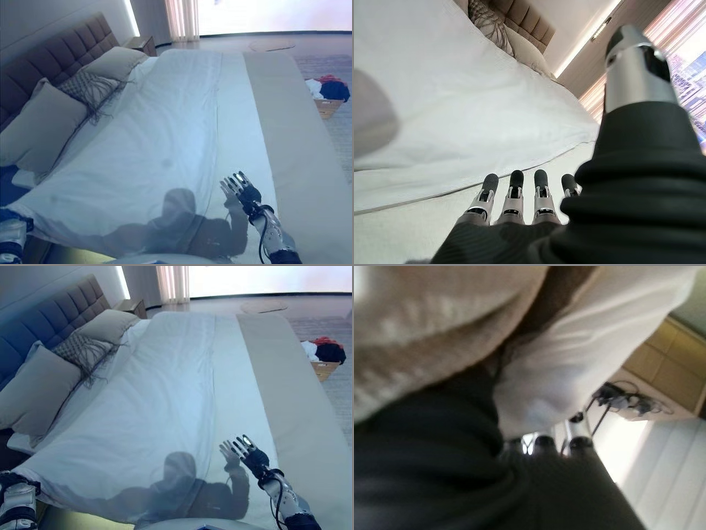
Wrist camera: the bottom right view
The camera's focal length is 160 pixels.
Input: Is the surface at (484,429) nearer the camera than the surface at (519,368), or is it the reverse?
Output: surface at (484,429)
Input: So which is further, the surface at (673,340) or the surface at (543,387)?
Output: surface at (673,340)
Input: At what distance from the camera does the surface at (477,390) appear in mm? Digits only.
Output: 67
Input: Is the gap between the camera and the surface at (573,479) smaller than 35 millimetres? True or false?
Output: false
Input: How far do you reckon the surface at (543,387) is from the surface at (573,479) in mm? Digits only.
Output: 52
